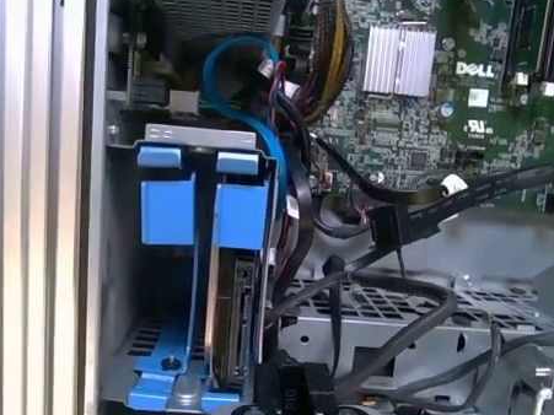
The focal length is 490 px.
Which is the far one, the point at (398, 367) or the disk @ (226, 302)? the point at (398, 367)
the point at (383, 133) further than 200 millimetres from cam yes
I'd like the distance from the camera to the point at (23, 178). approx. 339 millimetres
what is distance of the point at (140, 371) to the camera approx. 227 millimetres
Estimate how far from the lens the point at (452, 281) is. approx. 365 millimetres
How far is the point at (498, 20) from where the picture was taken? approx. 332 millimetres
